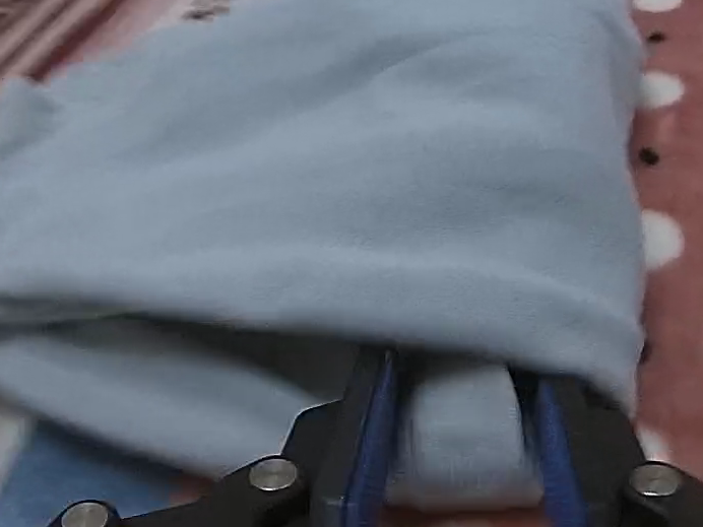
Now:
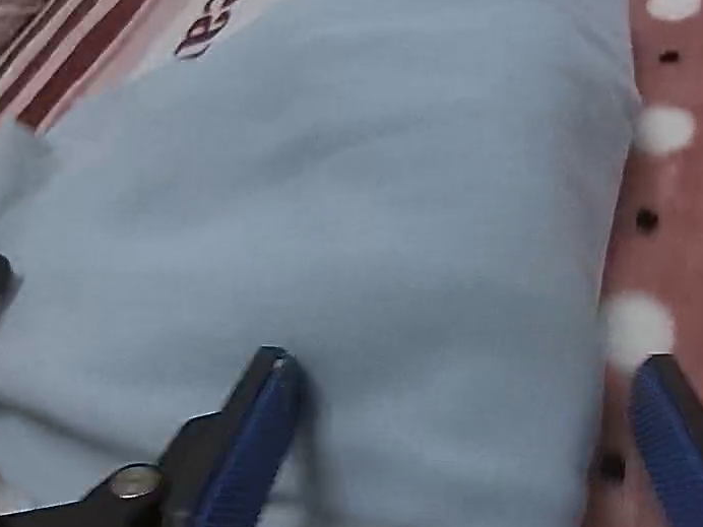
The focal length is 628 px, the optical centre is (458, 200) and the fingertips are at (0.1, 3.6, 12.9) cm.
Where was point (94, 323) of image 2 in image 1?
[122, 237]
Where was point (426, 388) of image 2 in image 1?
[492, 247]
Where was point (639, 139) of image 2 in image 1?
[638, 95]
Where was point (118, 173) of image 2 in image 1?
[131, 120]
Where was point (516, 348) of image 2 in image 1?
[569, 214]
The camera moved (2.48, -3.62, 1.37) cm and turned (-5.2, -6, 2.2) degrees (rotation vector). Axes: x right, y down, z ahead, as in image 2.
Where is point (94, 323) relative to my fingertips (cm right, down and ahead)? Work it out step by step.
In image 1: (122, 237)
Lens distortion: too large to triangulate
Depth by eye: about 16.3 cm
Right of the camera: about -10.9 cm
Down from the camera: about 3.7 cm
Offset = (right, down, depth) - fingertips = (-10.9, 3.7, 16.3) - (0.1, 3.6, 12.9) = (-11.0, 0.1, 3.4) cm
Would closing now pinch that exact spot? no
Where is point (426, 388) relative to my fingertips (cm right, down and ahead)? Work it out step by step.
In image 1: (492, 247)
Lens distortion: small
With the camera's turn undone = (492, 247) rotated by (5.2, 6, -2.2) degrees = (559, 187)
Disparity in y = 187 - 388 = -201 px
Pixels from centre = 187 - 200 = -13 px
Depth = (focal length * move down - pixels from centre * move ahead) / disparity = (628 * (-3.62) - (-13) * 1.37) / (-201) = (-2273.36 - (-17.81)) / (-201) = -2255.55 / (-201) = 11.2 cm
Right of the camera: about -0.6 cm
Down from the camera: about 3.5 cm
Offset = (right, down, depth) - fingertips = (-0.6, 3.5, 11.2) - (0.1, 3.6, 12.9) = (-0.7, -0.1, -1.7) cm
Would closing now pinch that exact spot? yes
